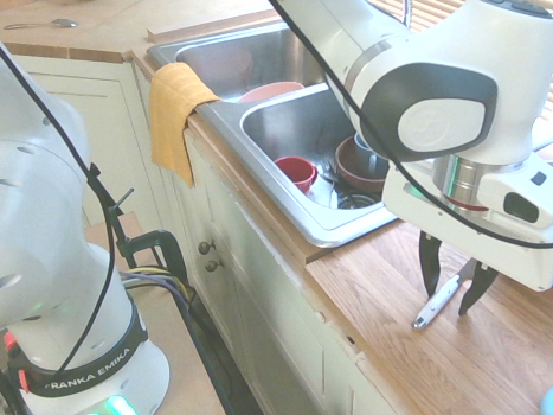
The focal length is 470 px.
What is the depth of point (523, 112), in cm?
37.8
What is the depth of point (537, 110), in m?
0.384
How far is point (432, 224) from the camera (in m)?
0.502
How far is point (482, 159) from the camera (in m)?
0.404
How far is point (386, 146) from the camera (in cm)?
36.2
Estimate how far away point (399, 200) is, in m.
0.524
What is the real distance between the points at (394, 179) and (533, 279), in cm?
16.9
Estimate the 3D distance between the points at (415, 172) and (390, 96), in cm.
16.8
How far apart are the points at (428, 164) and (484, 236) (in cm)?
9.3
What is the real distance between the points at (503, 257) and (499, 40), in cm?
21.4
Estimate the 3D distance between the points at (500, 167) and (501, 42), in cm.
11.1
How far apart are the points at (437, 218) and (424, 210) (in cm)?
1.7
